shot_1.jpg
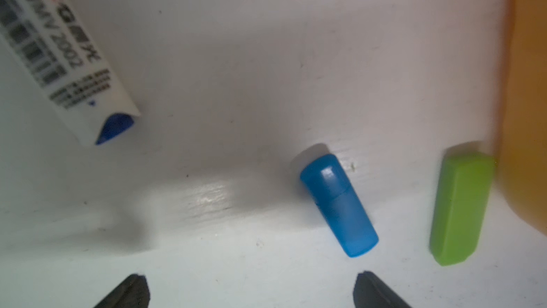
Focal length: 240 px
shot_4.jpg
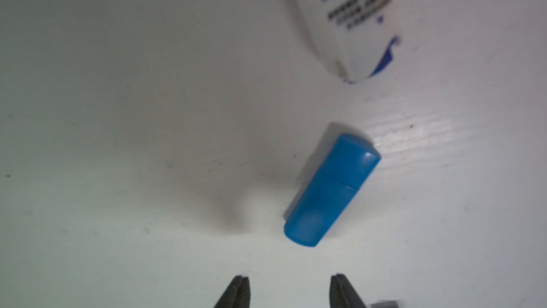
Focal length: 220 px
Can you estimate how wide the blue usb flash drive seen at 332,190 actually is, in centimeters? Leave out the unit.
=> 1.8
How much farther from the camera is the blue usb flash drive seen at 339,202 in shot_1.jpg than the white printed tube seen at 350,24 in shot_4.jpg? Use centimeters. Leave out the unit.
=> 5.1
